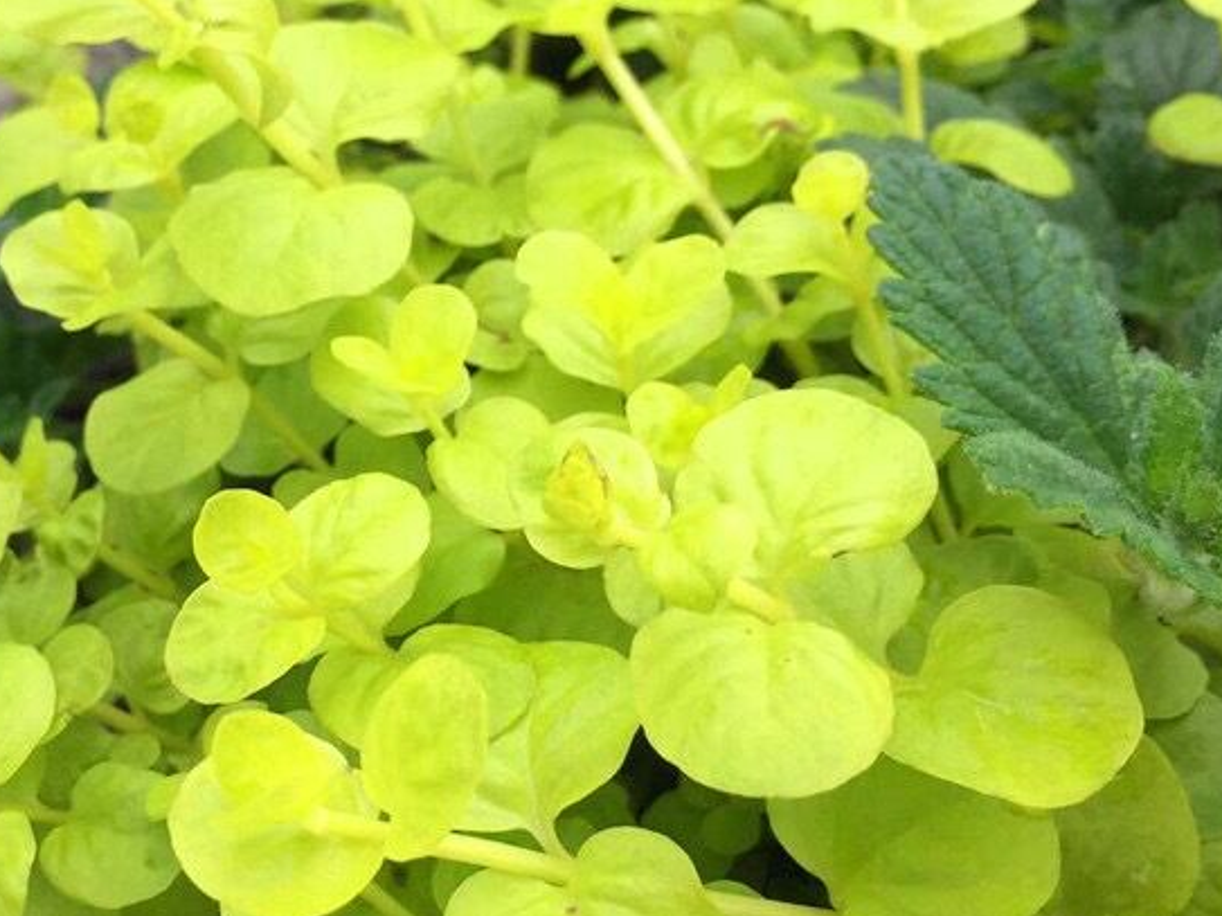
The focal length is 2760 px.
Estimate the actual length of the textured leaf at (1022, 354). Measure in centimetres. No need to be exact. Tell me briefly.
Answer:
Somewhere around 5 centimetres.
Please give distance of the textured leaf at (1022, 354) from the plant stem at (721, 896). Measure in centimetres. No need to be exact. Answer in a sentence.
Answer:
I get 5 centimetres.
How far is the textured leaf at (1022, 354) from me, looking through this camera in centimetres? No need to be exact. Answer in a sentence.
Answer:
I'd say 22 centimetres.
